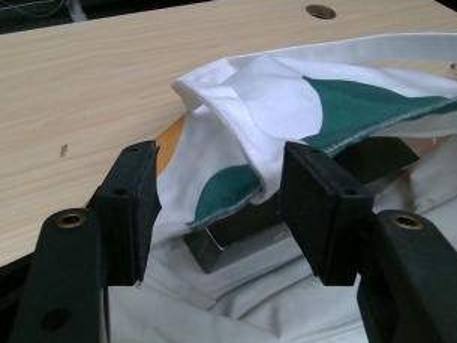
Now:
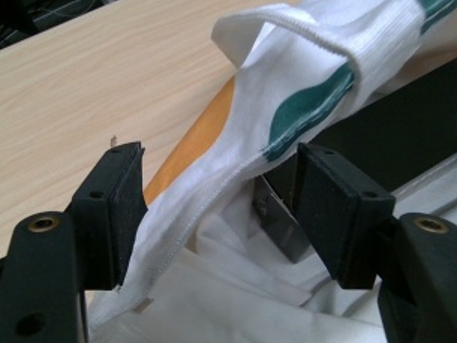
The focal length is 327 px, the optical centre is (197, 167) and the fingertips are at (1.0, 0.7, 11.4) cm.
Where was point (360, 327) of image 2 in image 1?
[246, 328]
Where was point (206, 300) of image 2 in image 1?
[127, 297]
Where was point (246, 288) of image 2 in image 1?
[164, 292]
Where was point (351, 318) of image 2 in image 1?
[242, 320]
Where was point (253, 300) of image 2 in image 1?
[169, 302]
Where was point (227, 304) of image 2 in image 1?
[145, 301]
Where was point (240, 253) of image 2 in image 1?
[162, 263]
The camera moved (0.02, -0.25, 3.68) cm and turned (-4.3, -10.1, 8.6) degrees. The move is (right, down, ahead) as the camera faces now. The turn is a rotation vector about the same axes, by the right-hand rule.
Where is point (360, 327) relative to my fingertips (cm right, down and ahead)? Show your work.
Match in image 1: (246, 328)
Lens distortion: small
With the camera's turn undone = (246, 328) rotated by (4.3, 10.1, -8.6) degrees = (327, 292)
Shift in y = 292 - 327 = -35 px
Pixels from centre = 292 - 167 = 125 px
Depth = (focal length × move down - pixels from centre × move ahead) / shift = (327 × (-0.25) - 125 × 3.68) / (-35) = (-81.75 - 460) / (-35) = -541.75 / (-35) = 15.5 cm
Right of the camera = (x - centre x) × depth / focal length = (360 - 197) × 15.5 / 327 = 7.7 cm
Down from the camera = (y - centre y) × depth / focal length = (327 - 167) × 15.5 / 327 = 7.6 cm
Offset = (right, down, depth) - fingertips = (7.7, 7.6, 15.5) - (1.0, 0.7, 11.4) = (6.7, 6.9, 4.1) cm
Would closing now pinch that exact spot? no
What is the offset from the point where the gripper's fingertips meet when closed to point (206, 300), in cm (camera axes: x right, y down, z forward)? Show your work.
Match in image 1: (127, 297)
Lens distortion: small
With the camera's turn undone = (127, 297) rotated by (4.3, 10.1, -8.6) degrees = (204, 272)
Shift in y = 272 - 300 = -28 px
Pixels from centre = 272 - 167 = 105 px
Depth = (focal length × move down - pixels from centre × move ahead) / shift = (327 × (-0.25) - 105 × 3.68) / (-28) = (-81.75 - 386.4) / (-28) = -468.15 / (-28) = 16.7 cm
Right of the camera = (x - centre x) × depth / focal length = (206 - 197) × 16.7 / 327 = 0.5 cm
Down from the camera = (y - centre y) × depth / focal length = (300 - 167) × 16.7 / 327 = 6.8 cm
Offset = (right, down, depth) - fingertips = (0.5, 6.8, 16.7) - (1.0, 0.7, 11.4) = (-0.5, 6.1, 5.3) cm
Would closing now pinch that exact spot? no
